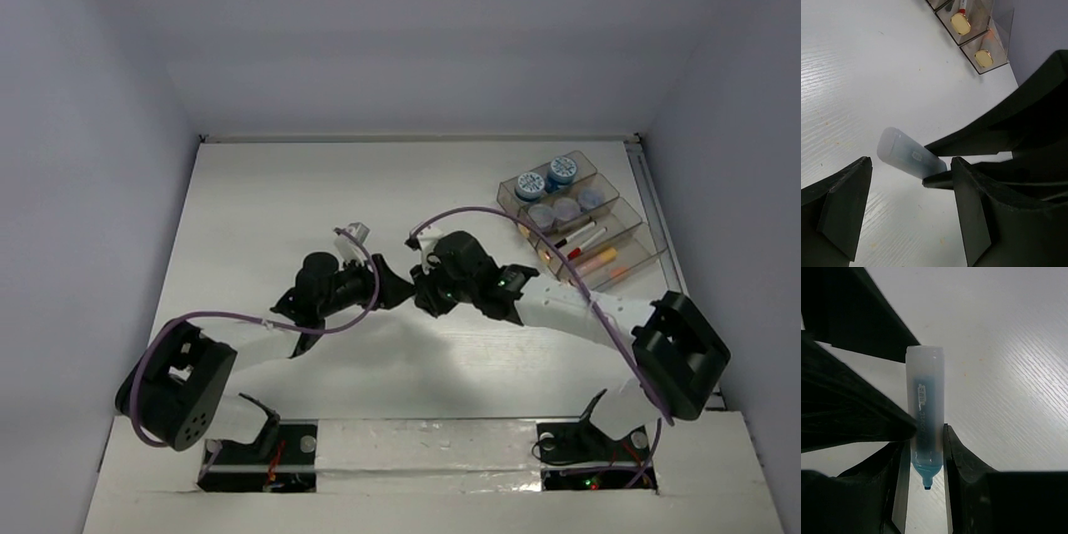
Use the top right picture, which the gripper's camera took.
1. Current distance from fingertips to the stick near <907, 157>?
Around 8 mm to the stick near <907, 157>.
